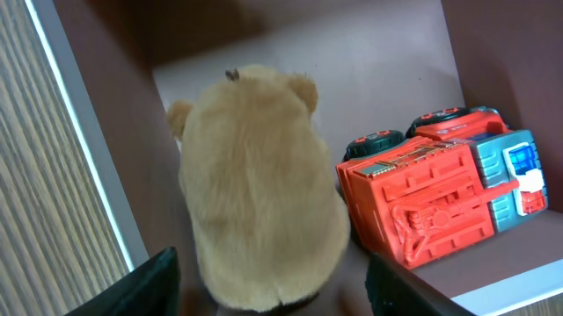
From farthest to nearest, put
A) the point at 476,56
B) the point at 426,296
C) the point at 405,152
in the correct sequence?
the point at 476,56 > the point at 405,152 > the point at 426,296

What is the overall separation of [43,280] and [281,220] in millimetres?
180

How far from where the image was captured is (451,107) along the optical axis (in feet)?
0.617

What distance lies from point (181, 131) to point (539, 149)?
0.585ft

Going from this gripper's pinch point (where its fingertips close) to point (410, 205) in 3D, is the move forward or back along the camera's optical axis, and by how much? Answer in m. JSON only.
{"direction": "forward", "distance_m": 0.024}

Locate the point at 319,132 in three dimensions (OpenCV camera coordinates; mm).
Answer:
(26, -15, 184)

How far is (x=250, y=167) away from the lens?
0.103 m

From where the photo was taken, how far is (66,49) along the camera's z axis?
0.089 meters

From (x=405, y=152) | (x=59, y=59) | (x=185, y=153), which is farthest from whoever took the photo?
(x=405, y=152)

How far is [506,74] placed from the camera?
152 mm

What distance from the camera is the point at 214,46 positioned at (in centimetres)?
17.5

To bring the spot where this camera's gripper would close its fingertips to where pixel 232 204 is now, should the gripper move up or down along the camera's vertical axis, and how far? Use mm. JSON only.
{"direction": "up", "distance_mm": 18}

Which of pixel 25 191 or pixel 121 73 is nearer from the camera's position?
pixel 121 73

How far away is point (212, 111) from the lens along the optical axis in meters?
0.106

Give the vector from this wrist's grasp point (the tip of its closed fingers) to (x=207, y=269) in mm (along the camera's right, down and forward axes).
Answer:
(-26, 7, 11)

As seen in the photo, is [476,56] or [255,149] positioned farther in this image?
[476,56]

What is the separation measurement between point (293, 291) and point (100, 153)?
3.31 inches

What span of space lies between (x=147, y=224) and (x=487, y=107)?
0.595 feet

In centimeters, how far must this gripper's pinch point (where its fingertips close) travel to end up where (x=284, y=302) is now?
2.5

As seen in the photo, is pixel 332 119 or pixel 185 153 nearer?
pixel 185 153

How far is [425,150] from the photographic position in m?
0.130

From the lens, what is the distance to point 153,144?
138 millimetres

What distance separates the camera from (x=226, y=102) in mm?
106

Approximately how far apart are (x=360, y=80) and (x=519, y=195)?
0.339ft

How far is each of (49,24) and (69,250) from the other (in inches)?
5.98

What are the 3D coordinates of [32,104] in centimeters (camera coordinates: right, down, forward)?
(-14.9, -3.2, 17.1)

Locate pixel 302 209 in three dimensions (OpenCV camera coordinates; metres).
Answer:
(0.009, 0.019, 0.106)
